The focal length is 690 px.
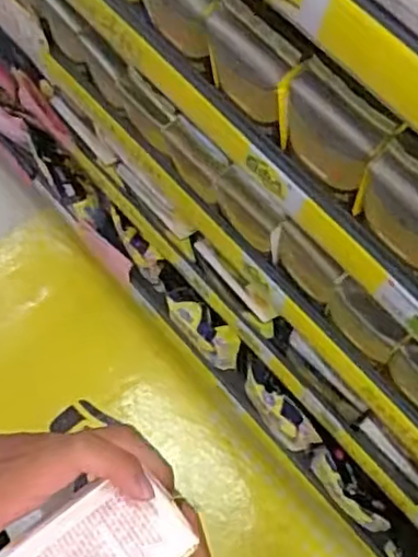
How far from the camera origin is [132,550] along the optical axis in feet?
1.190

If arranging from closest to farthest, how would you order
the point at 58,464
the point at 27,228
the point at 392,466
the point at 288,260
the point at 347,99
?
the point at 58,464 < the point at 347,99 < the point at 288,260 < the point at 392,466 < the point at 27,228

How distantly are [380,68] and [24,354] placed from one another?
121.8cm

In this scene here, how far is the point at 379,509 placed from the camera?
1059 millimetres

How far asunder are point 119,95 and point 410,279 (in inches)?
18.55

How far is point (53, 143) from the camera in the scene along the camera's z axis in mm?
1302

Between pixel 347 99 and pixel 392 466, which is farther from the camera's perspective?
pixel 392 466

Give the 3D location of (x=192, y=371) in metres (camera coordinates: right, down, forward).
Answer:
(-0.032, 0.190, 1.449)

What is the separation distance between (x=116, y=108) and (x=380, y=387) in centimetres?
48.7

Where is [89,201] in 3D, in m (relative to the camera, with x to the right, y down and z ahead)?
(-0.220, -0.144, 1.310)

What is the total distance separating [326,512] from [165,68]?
980mm

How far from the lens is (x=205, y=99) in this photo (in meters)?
0.687

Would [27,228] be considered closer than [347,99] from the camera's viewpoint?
No

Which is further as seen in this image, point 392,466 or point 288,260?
point 392,466

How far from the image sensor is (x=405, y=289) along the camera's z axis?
0.588m

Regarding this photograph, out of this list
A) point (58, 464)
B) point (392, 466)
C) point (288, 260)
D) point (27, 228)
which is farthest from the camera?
point (27, 228)

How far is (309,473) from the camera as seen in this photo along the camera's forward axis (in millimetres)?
1174

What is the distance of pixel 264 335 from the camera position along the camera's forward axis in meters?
1.057

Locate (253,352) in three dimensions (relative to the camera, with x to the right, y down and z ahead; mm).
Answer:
(72, 118, 1113)

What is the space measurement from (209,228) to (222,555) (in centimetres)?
72.1

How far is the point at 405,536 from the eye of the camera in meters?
1.053

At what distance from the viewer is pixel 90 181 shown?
1284 millimetres

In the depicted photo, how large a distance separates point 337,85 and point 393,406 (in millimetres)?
415
